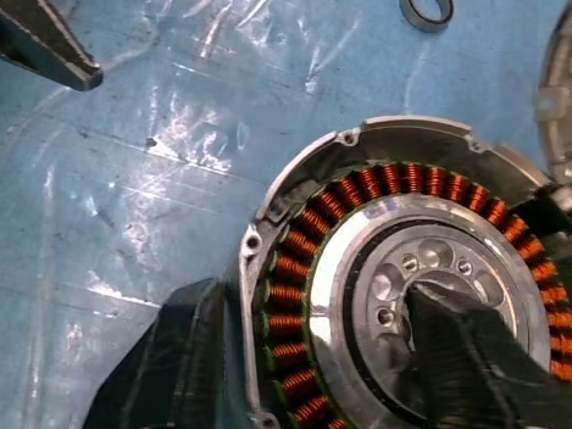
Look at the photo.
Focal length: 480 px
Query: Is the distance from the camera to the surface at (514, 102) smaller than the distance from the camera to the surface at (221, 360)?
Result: No
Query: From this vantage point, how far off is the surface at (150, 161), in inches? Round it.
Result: About 5 inches
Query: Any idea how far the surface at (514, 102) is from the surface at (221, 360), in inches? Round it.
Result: About 6 inches
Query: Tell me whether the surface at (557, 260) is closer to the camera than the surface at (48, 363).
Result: No
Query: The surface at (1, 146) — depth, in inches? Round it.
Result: About 4 inches
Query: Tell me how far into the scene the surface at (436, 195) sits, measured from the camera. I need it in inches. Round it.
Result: About 4 inches
